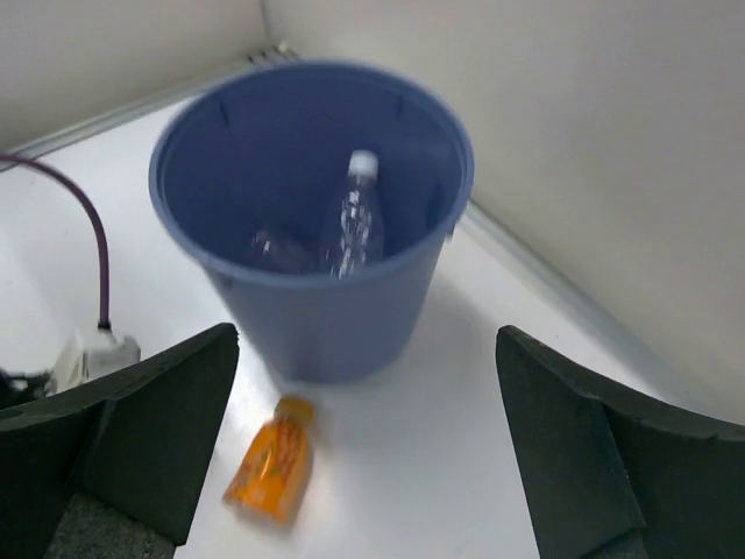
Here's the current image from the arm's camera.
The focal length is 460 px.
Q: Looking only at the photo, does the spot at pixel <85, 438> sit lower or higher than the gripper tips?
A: Lower
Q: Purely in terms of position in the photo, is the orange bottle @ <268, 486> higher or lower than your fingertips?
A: Lower
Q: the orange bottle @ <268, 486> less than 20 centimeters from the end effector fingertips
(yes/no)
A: No
